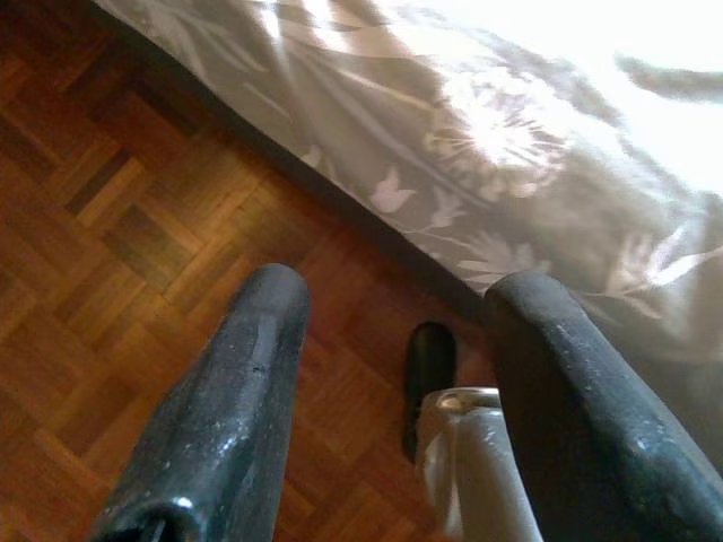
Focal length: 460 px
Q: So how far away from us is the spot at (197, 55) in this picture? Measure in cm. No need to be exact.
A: 38
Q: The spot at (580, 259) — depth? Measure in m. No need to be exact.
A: 0.28
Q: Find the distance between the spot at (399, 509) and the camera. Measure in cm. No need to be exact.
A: 66
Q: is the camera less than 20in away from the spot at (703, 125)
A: yes
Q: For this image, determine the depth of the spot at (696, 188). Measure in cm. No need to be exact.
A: 25
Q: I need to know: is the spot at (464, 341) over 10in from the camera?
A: yes
